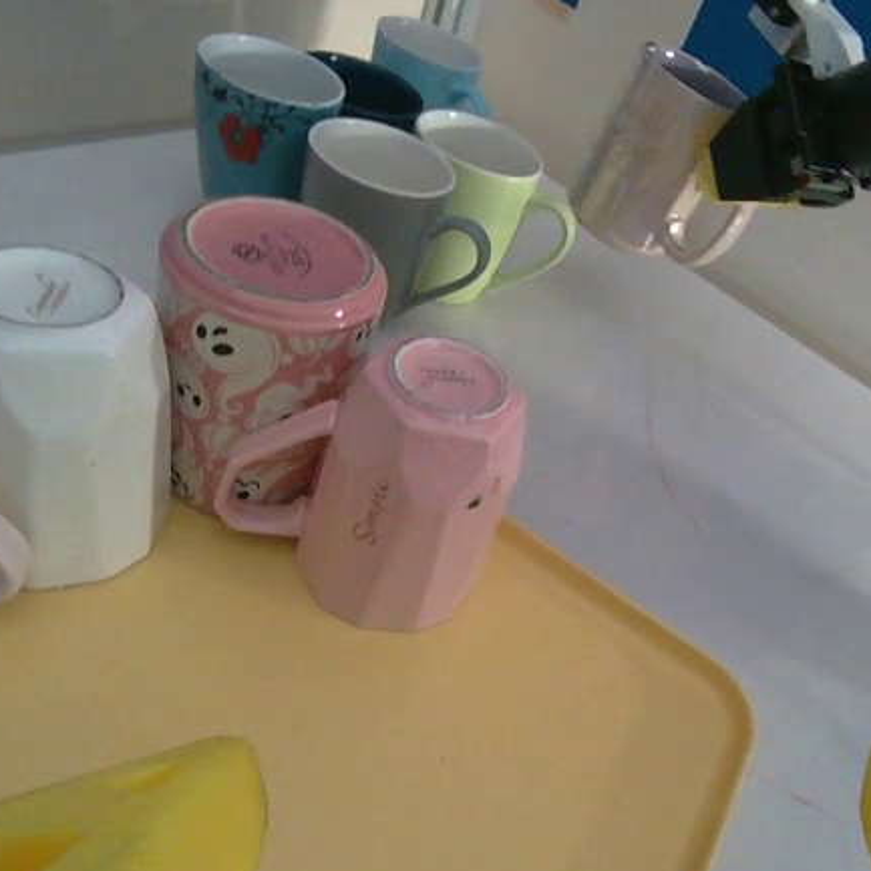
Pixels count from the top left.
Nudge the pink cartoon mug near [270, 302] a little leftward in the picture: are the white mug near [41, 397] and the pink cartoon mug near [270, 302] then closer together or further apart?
closer together
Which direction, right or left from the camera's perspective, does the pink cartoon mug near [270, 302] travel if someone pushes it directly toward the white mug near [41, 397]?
left
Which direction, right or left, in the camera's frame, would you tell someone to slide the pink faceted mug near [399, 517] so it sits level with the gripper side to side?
right
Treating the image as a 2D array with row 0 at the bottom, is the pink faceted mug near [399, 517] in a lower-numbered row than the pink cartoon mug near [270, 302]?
yes
